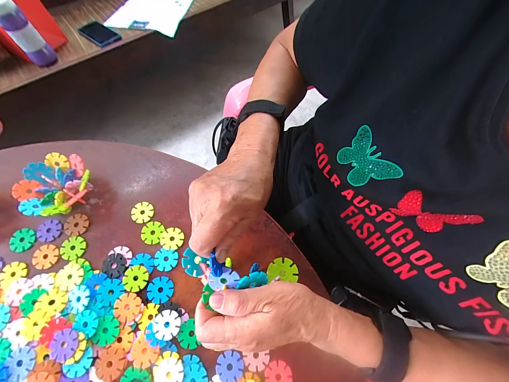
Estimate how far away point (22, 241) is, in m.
0.32
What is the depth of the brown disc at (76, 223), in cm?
33.1
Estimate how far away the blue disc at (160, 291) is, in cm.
29.9
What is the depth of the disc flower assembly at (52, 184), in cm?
33.0
